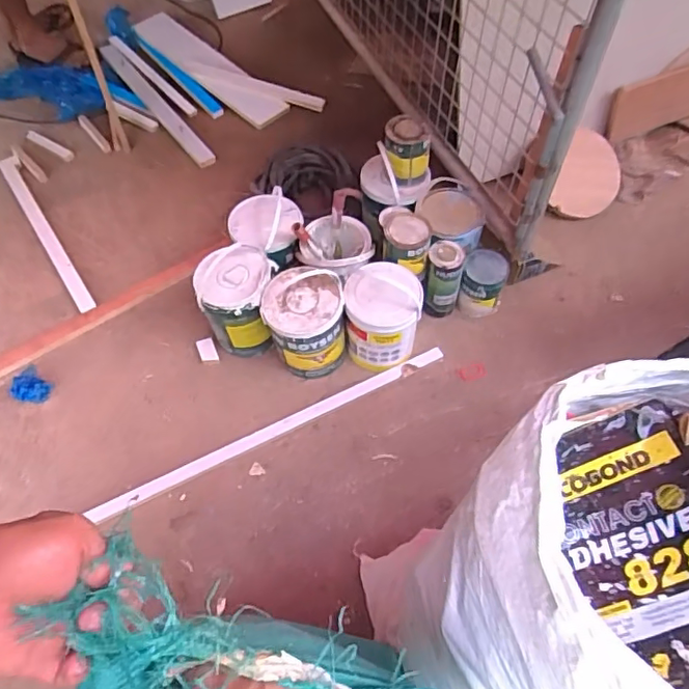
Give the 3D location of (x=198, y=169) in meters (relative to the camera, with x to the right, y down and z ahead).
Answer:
(-0.466, -0.558, 1.842)

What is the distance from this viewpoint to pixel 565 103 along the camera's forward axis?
1045mm

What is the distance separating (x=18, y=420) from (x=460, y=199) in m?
1.20

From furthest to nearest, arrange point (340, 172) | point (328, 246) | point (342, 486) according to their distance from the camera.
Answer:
point (340, 172)
point (328, 246)
point (342, 486)

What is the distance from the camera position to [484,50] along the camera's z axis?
4.227ft

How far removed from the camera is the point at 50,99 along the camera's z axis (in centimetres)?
199.5

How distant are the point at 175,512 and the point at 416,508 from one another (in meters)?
0.52

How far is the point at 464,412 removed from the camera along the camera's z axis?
4.391 ft

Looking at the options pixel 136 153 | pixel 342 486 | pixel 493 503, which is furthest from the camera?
pixel 136 153

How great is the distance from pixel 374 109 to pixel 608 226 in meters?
0.85

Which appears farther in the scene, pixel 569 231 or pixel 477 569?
pixel 569 231

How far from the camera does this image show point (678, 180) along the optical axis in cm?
177.0

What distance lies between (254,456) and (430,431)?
404mm

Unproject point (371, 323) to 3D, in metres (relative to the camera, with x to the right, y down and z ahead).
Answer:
(0.060, -0.046, 1.251)

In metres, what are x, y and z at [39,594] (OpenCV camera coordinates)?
(-0.174, 0.143, 0.330)

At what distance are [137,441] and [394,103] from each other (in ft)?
4.26

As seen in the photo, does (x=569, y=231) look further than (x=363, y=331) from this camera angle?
Yes

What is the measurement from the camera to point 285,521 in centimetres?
123.3

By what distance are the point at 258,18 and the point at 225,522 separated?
2.11 metres

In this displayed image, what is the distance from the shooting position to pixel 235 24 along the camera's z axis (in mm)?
2425

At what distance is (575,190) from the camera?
1.61m

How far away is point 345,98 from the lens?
207.4 cm
